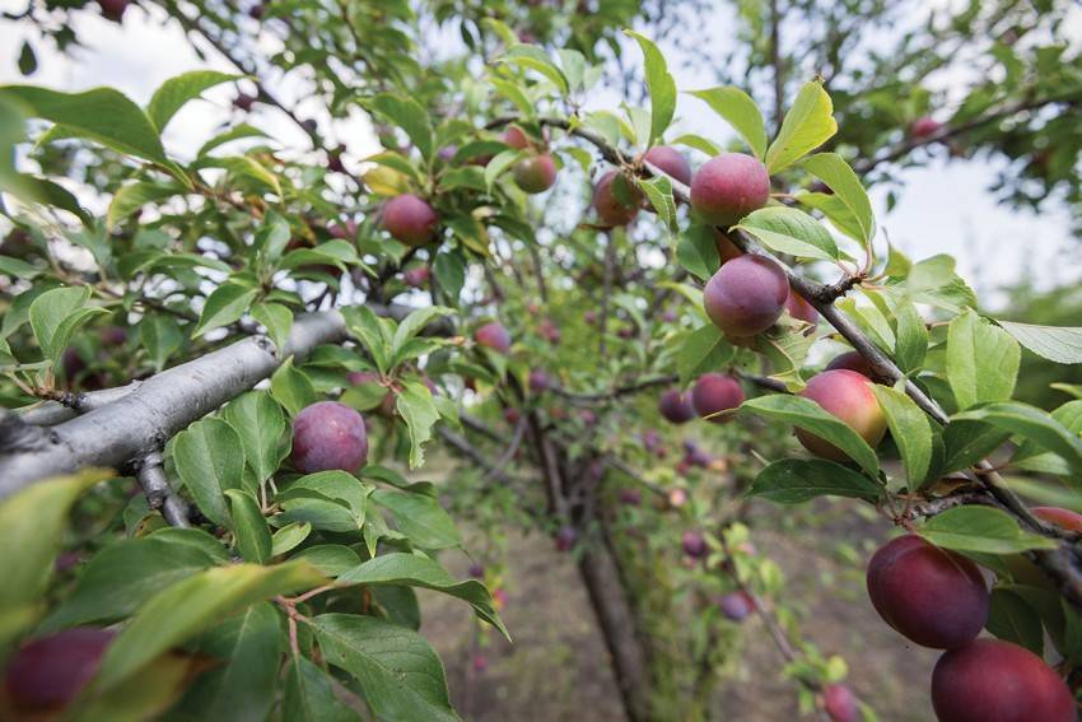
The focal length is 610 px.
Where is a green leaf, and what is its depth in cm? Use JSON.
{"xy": [197, 610], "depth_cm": 16.0}
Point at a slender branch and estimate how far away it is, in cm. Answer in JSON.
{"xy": [161, 490], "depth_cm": 25.3}
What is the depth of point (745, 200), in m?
0.305
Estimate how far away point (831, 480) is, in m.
0.271
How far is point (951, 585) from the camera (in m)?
0.242
